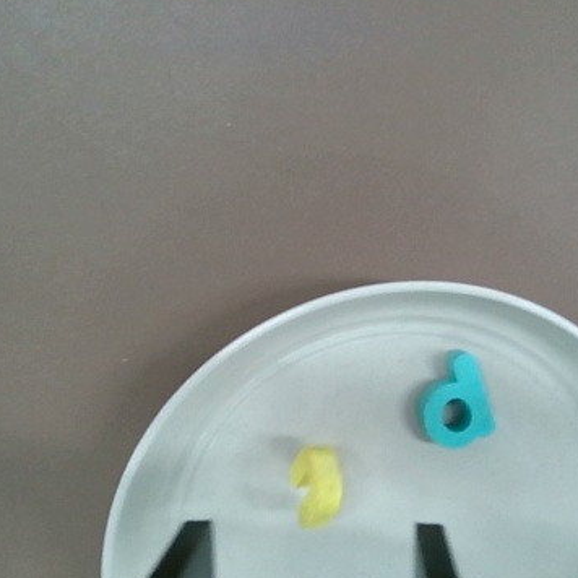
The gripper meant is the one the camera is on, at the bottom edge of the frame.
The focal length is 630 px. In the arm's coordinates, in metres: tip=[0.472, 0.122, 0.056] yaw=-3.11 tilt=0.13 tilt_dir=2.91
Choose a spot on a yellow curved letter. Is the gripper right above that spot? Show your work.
Yellow curved letter: pixel (317, 487)
Spot straight below the gripper: (306, 481)
Gap right in the picture ~ 0.003 m
Gap up in the picture ~ -0.002 m
Picture right, in the arm's axes = (cos(yaw), sin(yaw)) = (cos(-3.11), sin(-3.11)) = (-1.000, -0.032)
Picture up, in the arm's axes = (-sin(yaw), cos(yaw)) = (0.032, -1.000)
Move = gap right * picture right + gap up * picture up = 0.003 * (-1.000, -0.032) + (-0.002) * (0.032, -1.000) = (-0.003, 0.002) m
Goal = tip + move = (0.472, 0.122) + (-0.003, 0.002) = (0.469, 0.124) m
Length of the move = sqrt((-0.003)**2 + 0.002**2) = 0.004 m
Lined up (within 0.02 m)? 0.004 < 0.02, so yes
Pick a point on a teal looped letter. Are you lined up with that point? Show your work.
Teal looped letter: pixel (455, 405)
Spot straight below the gripper: (306, 481)
Gap right in the picture ~ 0.053 m
Gap up in the picture ~ 0.023 m
Picture right, in the arm's axes = (cos(yaw), sin(yaw)) = (cos(-3.11), sin(-3.11)) = (-1.000, -0.032)
Picture up, in the arm's axes = (-sin(yaw), cos(yaw)) = (0.032, -1.000)
Move = gap right * picture right + gap up * picture up = 0.053 * (-1.000, -0.032) + 0.023 * (0.032, -1.000) = (-0.052, -0.025) m
Goal = tip + move = (0.472, 0.122) + (-0.052, -0.025) = (0.420, 0.097) m
Length of the move = sqrt((-0.052)**2 + (-0.025)**2) = 0.058 m
Lined up (within 0.02 m)? 0.058 >= 0.02, so no
